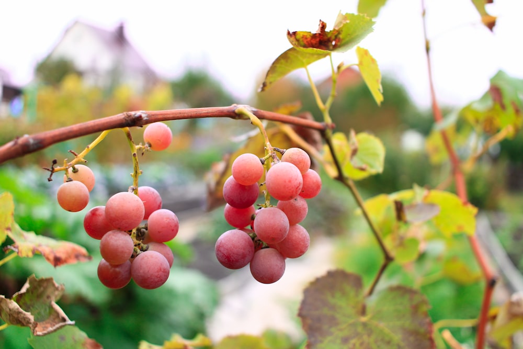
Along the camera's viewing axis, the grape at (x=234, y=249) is 22.5 cm out.
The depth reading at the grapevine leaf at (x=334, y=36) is 24.6 cm.
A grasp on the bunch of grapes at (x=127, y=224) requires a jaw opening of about 4.2 cm.
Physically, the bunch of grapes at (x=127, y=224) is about 7.5 cm in length.
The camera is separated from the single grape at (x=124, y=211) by 21.0 cm.
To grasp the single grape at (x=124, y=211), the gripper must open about 1.8 cm.
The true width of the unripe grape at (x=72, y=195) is 1.5 cm.
